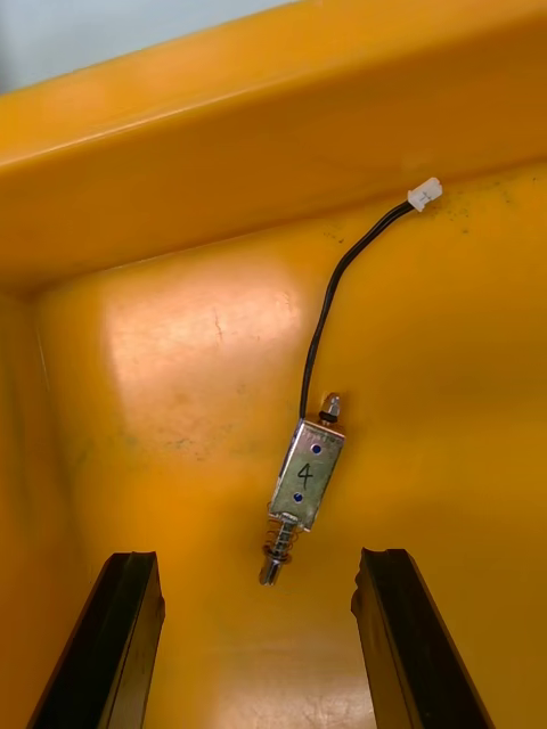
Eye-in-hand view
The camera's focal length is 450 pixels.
Find out if the surface at (x=84, y=223) is farther than 30 cm from the camera
Reply YES or NO. -> NO
How much distance separates the camera from the surface at (x=94, y=25)? -> 16.3 cm
Estimate the camera's range to the surface at (x=266, y=670). -> 14.5 cm
How far does the camera sit from the surface at (x=417, y=22)? -> 7.6 cm
From the camera's point of view, is the surface at (x=98, y=553) more than 10 cm away? Reply YES or NO. -> YES
In this picture, how far from the camera is the surface at (x=478, y=38)? -> 7.7 cm
